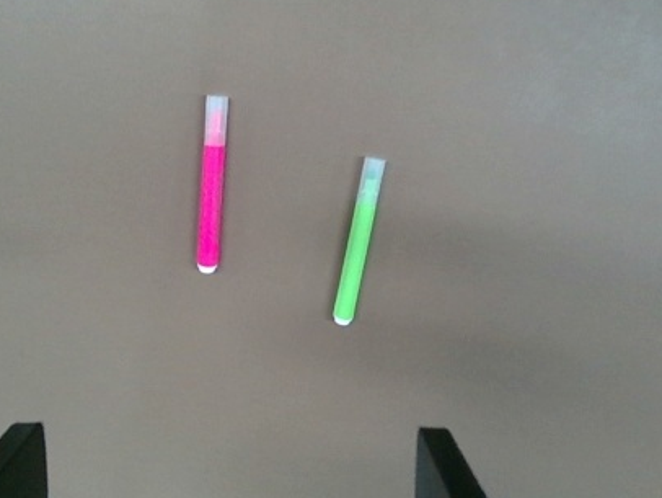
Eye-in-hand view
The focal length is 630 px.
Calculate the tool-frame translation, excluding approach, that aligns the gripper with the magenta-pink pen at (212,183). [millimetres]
Shift 35 millimetres left and 46 millimetres up.

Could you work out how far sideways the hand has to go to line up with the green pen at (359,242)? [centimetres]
Around 7.4 centimetres right.

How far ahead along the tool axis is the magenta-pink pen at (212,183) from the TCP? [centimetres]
Approx. 30.8 centimetres.

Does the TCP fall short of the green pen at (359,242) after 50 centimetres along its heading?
No

